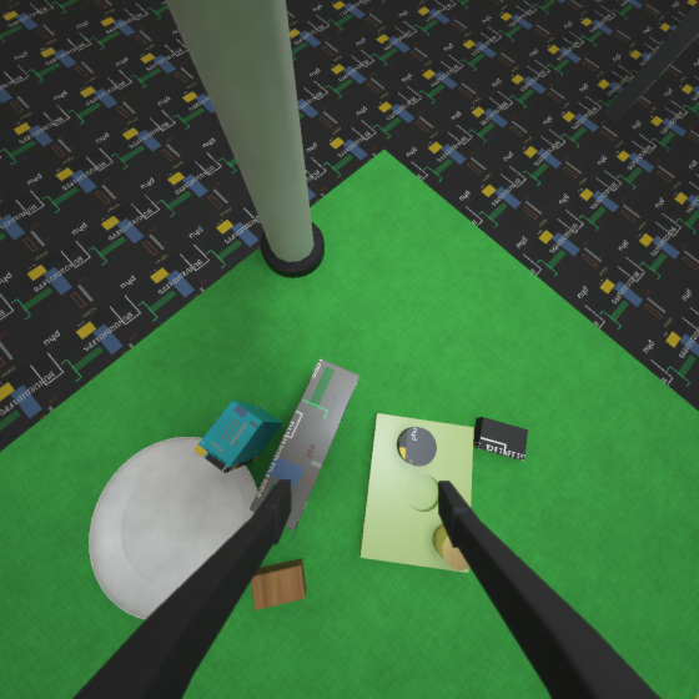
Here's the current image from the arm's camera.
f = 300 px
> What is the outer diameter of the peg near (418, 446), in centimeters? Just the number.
4.4
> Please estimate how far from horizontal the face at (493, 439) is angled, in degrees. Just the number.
0
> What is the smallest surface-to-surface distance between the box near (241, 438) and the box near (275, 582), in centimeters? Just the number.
11.6
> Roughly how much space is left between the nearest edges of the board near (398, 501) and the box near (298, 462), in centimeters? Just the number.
3.8
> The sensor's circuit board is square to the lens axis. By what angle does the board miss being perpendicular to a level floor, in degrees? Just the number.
75
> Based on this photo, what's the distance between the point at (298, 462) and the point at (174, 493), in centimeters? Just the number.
18.2
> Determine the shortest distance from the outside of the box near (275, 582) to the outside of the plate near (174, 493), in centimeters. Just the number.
0.9
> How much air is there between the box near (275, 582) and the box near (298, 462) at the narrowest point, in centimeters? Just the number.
5.5
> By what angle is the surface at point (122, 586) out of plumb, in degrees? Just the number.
63
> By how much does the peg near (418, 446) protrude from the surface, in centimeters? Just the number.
1.7
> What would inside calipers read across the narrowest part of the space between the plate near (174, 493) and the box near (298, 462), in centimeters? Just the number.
0.9
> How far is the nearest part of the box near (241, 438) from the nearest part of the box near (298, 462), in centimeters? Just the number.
2.0
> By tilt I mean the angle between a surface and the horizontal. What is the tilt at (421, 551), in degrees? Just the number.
0
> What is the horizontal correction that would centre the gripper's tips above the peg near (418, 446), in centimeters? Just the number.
8.5
